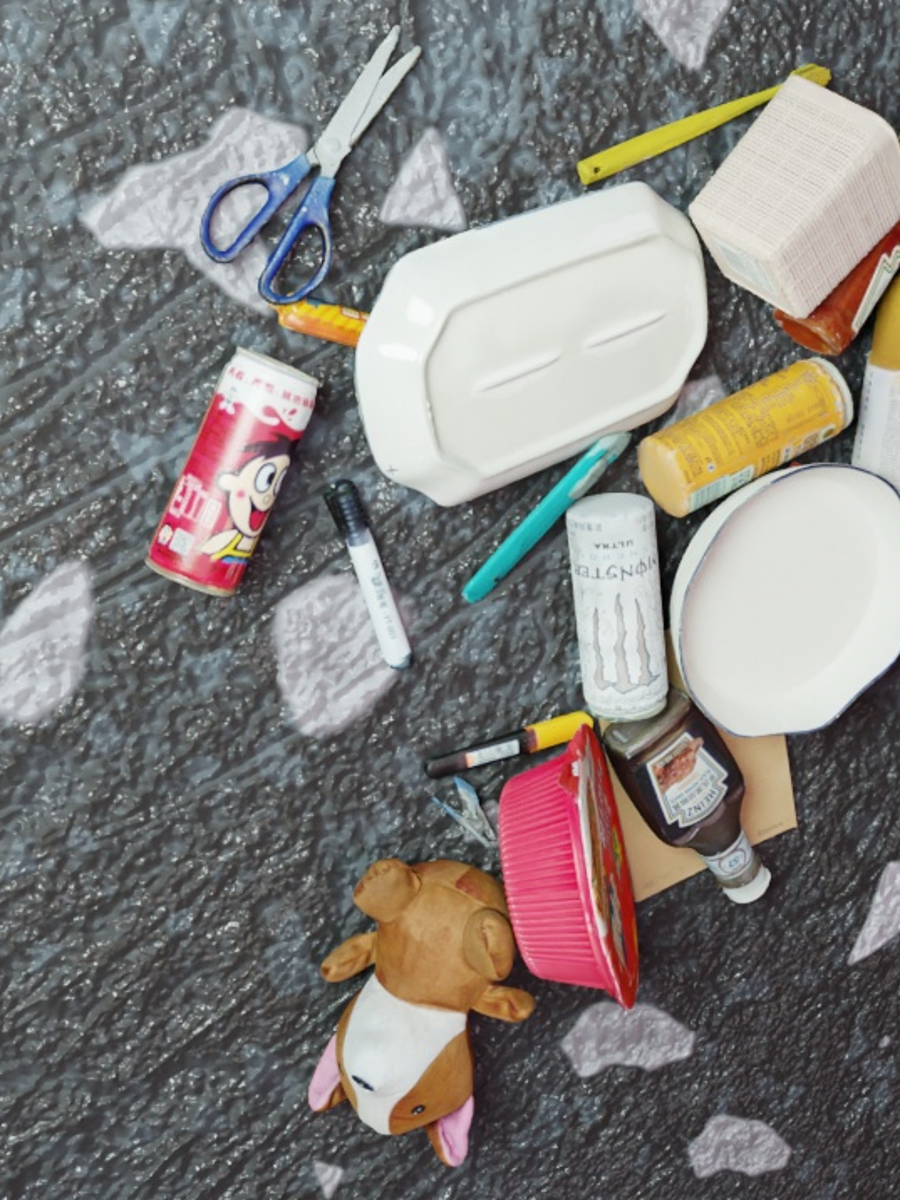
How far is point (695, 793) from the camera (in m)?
1.106
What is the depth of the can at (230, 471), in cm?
86.6
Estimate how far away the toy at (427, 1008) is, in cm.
102.1
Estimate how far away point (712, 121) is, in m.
0.965
